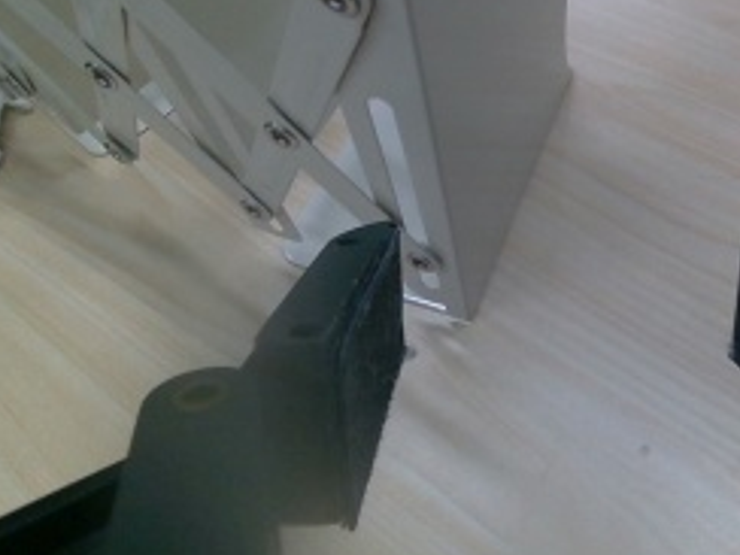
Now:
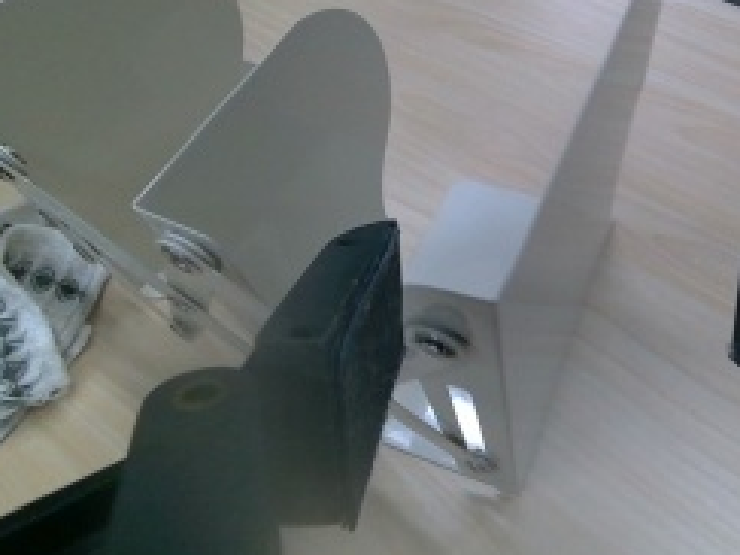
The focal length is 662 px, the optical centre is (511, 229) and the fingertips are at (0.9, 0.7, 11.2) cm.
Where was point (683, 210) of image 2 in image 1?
[647, 63]
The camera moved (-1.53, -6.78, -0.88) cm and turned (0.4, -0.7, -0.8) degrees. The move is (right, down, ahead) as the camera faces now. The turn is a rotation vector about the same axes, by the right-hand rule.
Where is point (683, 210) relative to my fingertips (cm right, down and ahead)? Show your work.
Match in image 1: (647, 63)
Lens distortion: small
With the camera's turn undone = (647, 63) rotated by (-0.4, 0.7, 0.8) degrees = (657, 69)
Parallax in y = 69 - 210 = -141 px
Pixels from centre = 69 - 229 = -160 px
Depth = (focal length * move down - pixels from centre * move ahead) / parallax = (662 * (-6.78) - (-160) * (-0.88)) / (-141) = (-4488.36 - 140.8) / (-141) = -4629.16 / (-141) = 32.8 cm
Right of the camera = (x - centre x) * depth / focal length = (683 - 511) * 32.8 / 662 = 8.5 cm
Down from the camera = (y - centre y) * depth / focal length = (210 - 229) * 32.8 / 662 = -0.9 cm
From the fingertips = (right, down, depth) - fingertips = (8.5, -0.9, 32.8) - (0.9, 0.7, 11.2) = (7.6, -1.6, 21.6) cm
Between the fingers? no
